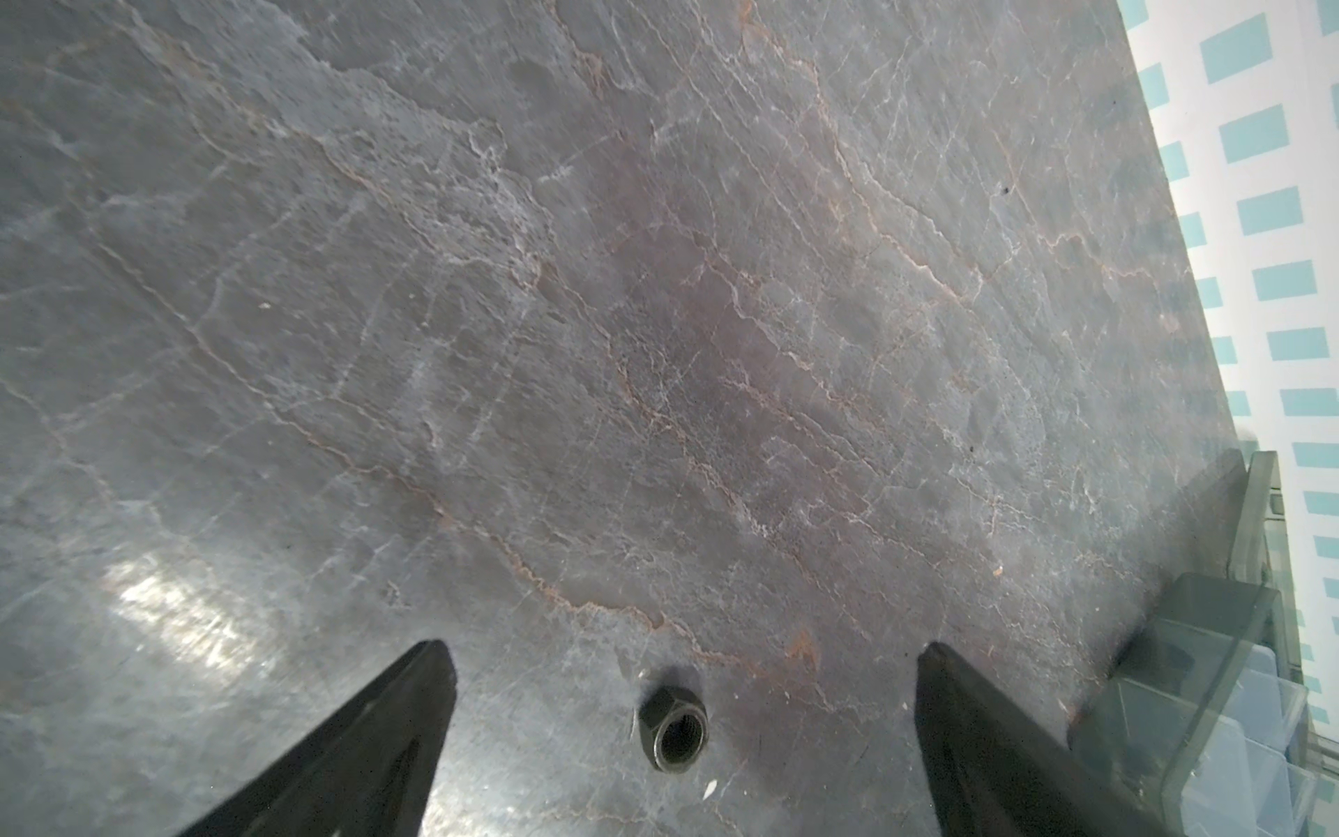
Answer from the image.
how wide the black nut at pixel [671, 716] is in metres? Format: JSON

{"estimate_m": 0.02}

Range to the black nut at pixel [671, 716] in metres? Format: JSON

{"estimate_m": 0.15}

